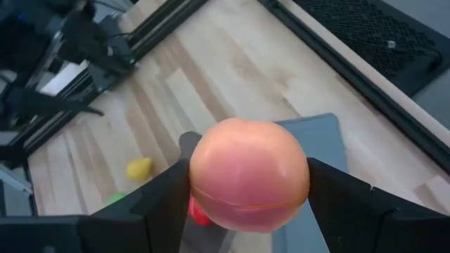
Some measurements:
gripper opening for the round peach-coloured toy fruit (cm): 4.9
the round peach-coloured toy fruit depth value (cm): 8.2
